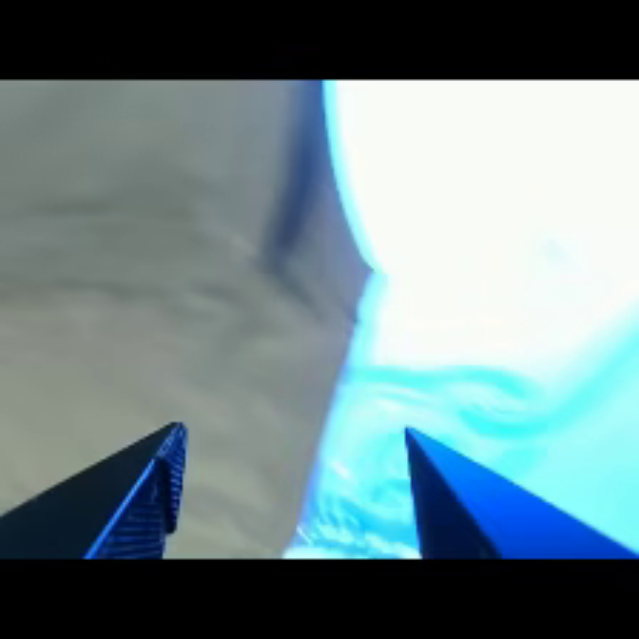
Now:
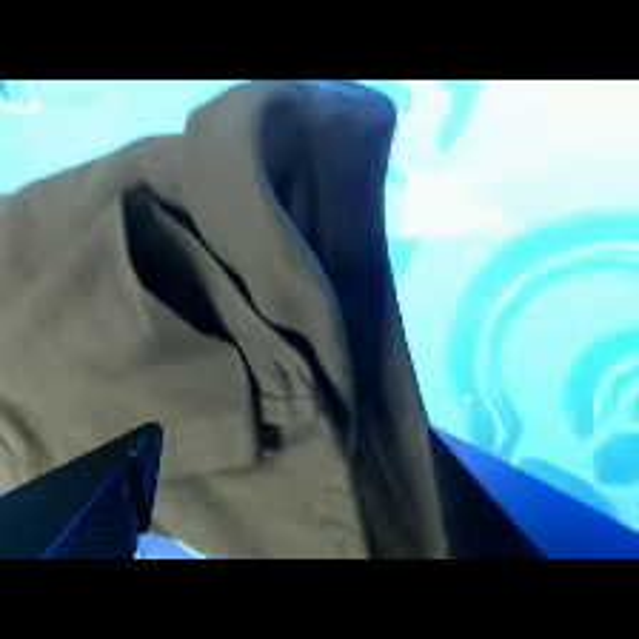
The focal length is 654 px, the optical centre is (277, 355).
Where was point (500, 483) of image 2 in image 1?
on the gripper
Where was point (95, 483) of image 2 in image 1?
on the gripper
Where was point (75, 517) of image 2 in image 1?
on the gripper
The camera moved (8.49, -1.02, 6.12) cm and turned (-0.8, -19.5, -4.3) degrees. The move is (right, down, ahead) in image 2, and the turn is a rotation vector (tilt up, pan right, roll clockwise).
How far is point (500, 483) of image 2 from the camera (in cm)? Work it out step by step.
Match in image 1: it moves with the camera, so can't triangulate
Estimated depth ≈ 12.7 cm
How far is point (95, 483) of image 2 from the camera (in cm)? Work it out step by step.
Match in image 1: it moves with the camera, so can't triangulate
Estimated depth ≈ 12.6 cm
